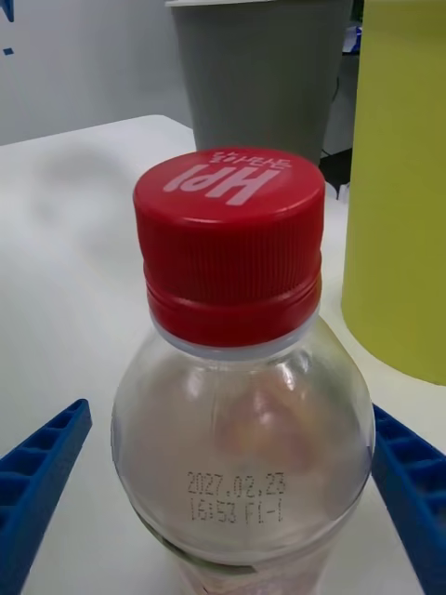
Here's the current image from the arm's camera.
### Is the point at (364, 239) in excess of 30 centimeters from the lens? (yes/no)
no

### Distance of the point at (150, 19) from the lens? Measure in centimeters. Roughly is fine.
About 166 centimeters.

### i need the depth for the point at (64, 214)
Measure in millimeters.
That's 534 millimeters.

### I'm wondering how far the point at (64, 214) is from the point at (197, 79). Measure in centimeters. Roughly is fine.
27 centimeters or so.

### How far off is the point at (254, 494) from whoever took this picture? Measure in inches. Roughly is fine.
That's 4 inches.

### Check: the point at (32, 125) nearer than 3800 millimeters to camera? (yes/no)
yes

